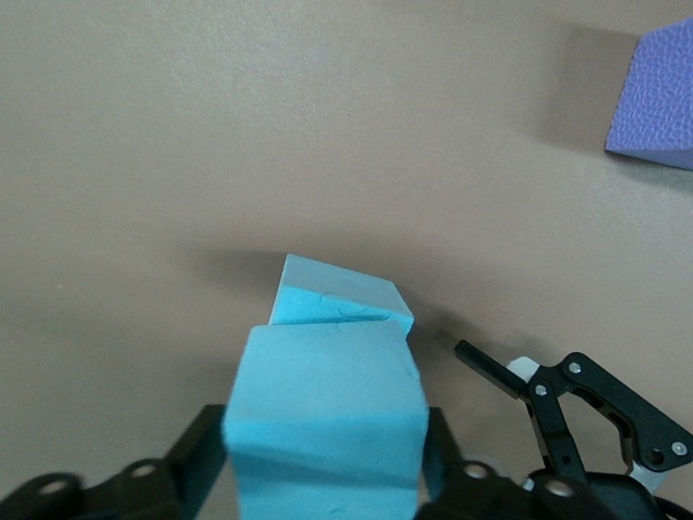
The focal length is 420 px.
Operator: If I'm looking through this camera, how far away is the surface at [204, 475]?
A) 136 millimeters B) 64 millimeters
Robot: A
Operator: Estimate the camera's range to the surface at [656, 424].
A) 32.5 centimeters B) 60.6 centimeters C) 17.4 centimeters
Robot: C
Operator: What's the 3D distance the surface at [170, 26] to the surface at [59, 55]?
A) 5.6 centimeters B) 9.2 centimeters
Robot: A
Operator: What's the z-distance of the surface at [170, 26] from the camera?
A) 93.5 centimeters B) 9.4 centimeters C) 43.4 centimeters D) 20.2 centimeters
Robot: D
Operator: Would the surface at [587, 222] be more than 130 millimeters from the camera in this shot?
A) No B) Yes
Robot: B
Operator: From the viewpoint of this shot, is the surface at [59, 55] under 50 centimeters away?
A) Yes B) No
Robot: A
